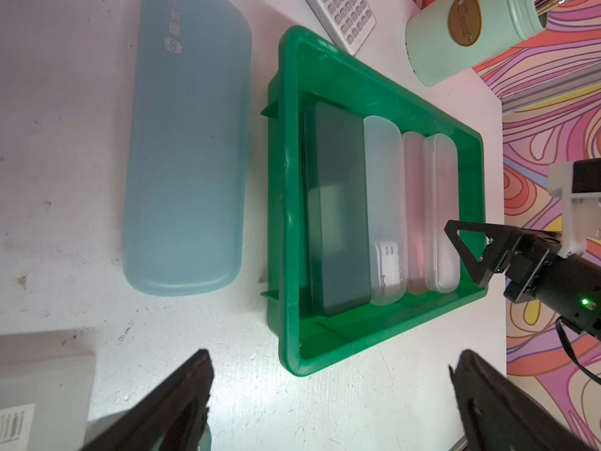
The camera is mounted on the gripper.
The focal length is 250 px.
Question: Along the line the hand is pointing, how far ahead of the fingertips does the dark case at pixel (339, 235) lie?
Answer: 6.3 inches

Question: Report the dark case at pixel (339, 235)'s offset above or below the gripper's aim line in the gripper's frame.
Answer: 1.5 inches down

